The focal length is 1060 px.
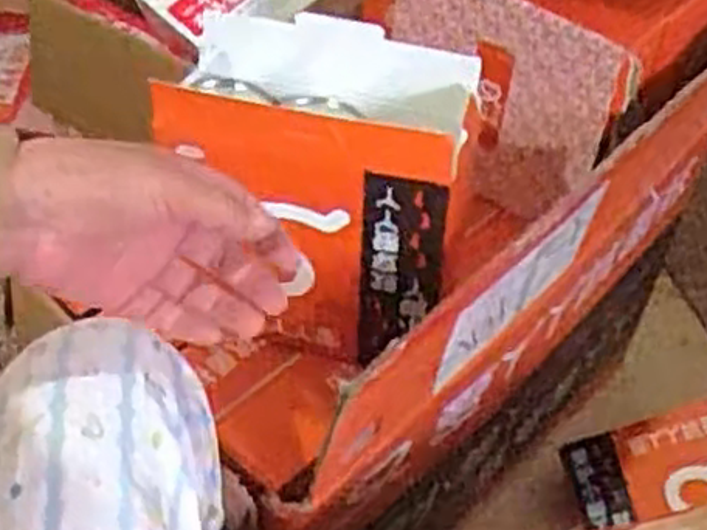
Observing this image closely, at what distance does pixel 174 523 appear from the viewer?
0.56m

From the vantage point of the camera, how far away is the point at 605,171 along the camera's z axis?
0.76 metres

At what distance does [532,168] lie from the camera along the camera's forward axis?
2.874 ft

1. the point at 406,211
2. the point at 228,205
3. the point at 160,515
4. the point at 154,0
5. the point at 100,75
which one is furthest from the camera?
the point at 100,75

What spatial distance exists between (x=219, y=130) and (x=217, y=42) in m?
0.07

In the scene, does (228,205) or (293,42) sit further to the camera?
(293,42)

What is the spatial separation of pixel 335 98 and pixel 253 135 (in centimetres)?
8.0

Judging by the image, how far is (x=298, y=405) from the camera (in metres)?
0.76

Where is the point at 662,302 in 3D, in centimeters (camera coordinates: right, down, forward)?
(40.2, 4.7, 140.9)

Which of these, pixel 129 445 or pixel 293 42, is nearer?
pixel 129 445

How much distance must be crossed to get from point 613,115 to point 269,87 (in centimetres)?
26.9

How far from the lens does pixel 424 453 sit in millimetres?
850

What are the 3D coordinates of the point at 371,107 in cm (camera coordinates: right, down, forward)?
(1.2, -10.6, 71.0)

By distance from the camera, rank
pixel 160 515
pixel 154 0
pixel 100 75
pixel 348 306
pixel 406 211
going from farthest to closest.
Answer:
pixel 100 75
pixel 154 0
pixel 348 306
pixel 406 211
pixel 160 515

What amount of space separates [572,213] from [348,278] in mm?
163

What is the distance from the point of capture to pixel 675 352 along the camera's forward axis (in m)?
1.39

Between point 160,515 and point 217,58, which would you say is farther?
point 217,58

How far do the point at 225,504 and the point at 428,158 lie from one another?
0.26m

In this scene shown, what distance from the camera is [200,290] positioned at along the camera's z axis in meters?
0.51

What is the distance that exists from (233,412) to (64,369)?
19.5 centimetres

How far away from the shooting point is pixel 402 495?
2.869 feet

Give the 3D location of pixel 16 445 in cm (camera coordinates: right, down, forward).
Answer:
(-17.3, 9.2, 55.1)

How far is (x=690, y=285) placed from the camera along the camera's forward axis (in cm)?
141.5
